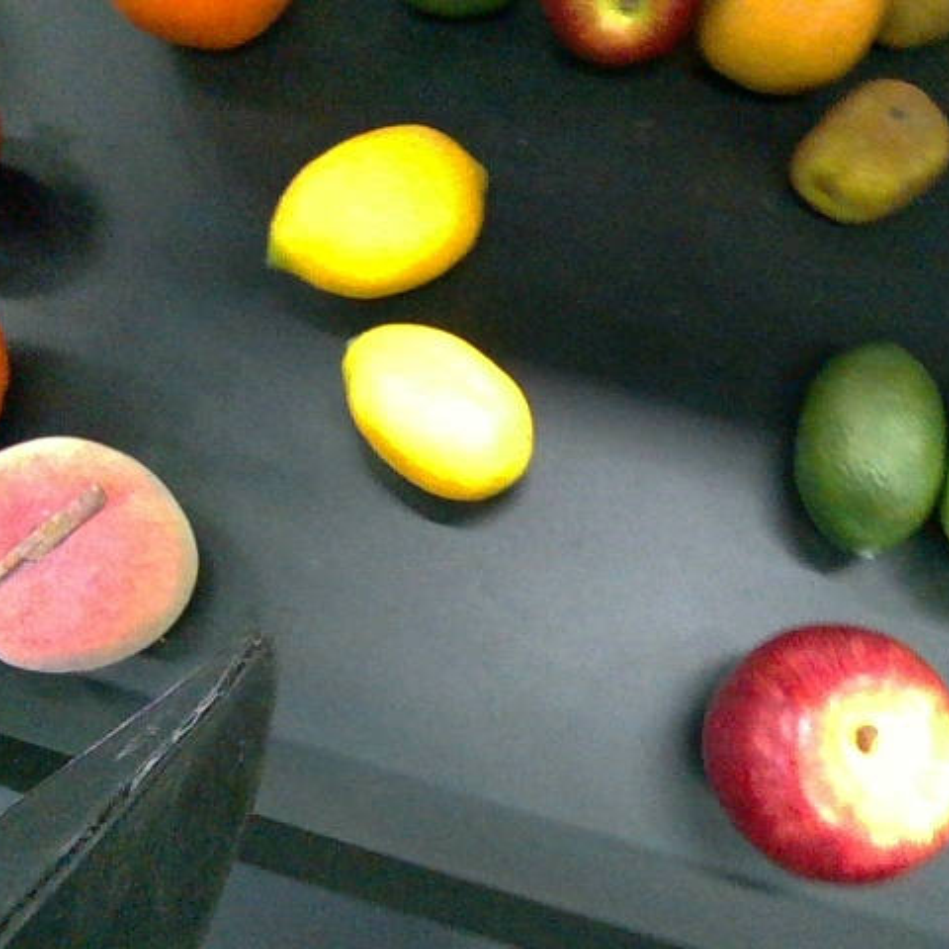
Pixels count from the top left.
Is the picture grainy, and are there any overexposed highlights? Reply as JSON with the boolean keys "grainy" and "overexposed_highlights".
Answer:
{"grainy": true, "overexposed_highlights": true}
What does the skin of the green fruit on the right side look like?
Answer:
Slightly bumpy and dimpled
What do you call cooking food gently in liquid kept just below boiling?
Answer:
Simmering
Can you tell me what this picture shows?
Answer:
Various fruits, including lemons, apples and a kiwi, are spread out on a dark surface, with a dark pointed gripper finger reaching in from the lower left.
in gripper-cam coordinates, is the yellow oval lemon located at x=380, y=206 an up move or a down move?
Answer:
up
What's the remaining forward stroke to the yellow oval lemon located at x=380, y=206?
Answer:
24.3 cm
